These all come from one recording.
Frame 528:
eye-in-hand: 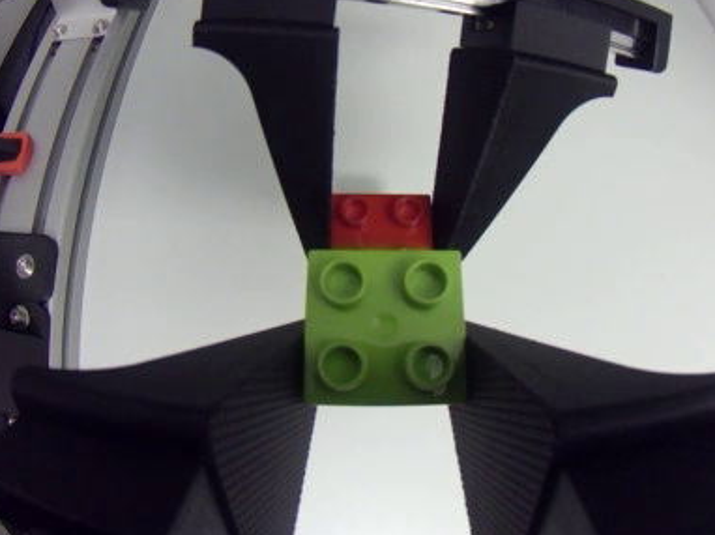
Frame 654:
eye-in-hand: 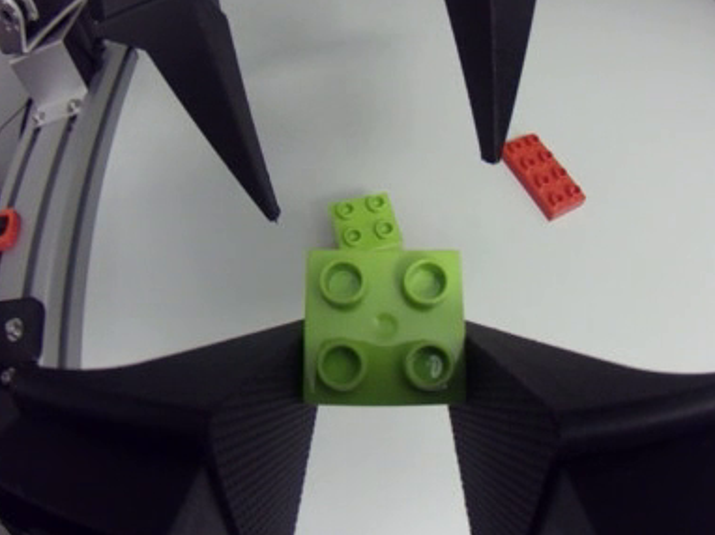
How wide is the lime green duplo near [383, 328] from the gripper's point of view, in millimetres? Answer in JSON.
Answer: {"value_mm": 31}
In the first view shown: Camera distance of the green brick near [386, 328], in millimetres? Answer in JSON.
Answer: {"value_mm": 82}
